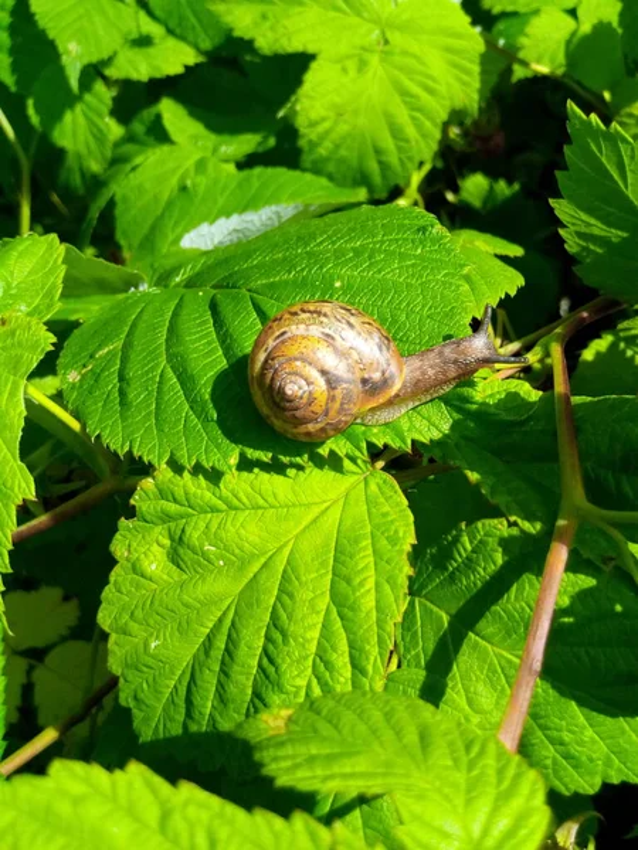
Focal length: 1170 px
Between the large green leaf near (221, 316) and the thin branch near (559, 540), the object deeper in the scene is the large green leaf.
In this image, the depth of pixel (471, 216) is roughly 271 millimeters.
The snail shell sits 195 millimeters from the camera.
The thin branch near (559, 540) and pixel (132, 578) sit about 65 millimeters from each other.
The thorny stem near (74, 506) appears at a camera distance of 204 millimeters.
